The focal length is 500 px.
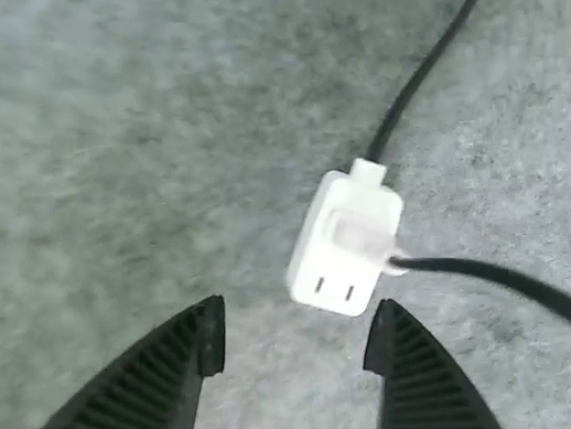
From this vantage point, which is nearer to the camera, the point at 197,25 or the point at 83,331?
the point at 197,25

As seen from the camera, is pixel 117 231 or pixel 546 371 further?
pixel 546 371

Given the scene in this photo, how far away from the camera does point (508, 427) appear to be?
0.741ft

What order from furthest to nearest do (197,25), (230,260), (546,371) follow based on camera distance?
(546,371) > (230,260) > (197,25)

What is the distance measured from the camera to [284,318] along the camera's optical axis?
0.202 meters

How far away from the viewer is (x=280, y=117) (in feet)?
0.592

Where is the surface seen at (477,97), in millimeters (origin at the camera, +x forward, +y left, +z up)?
(184, -70, 42)

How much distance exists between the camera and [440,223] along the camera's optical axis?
0.644 feet

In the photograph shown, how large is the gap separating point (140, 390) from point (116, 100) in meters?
0.116

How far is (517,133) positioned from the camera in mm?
189

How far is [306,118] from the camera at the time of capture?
181mm

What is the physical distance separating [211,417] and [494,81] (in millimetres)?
175

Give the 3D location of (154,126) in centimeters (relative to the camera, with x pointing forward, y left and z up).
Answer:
(17.8, 4.7, 3.1)

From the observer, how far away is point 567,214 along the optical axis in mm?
200

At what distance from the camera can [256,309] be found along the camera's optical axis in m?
0.200

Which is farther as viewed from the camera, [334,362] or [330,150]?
[334,362]

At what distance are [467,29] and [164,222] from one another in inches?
5.06

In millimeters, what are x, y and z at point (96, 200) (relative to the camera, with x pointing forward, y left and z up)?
(183, 70, 5)

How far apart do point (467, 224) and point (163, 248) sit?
119mm

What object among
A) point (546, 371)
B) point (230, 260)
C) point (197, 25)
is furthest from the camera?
point (546, 371)

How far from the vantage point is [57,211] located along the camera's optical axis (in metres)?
0.183

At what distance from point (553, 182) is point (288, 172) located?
103mm
